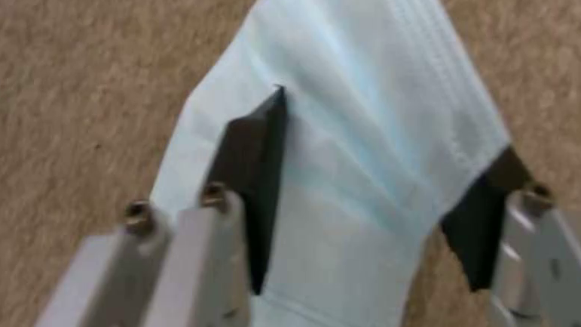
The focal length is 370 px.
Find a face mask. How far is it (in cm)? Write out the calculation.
Pixel: (395, 122)
Opposite edges: (217, 62), (459, 197)
Size in pixels = √((459 - 217)² + (197 - 62)²) = 277 px
Real size ≈ 9.3 cm
Depth = focal length × real size / size in pixels = 370 × 9.3 / 277 = 12.4 cm
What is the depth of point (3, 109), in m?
0.14
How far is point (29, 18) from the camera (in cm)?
14.7
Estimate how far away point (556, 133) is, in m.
0.13
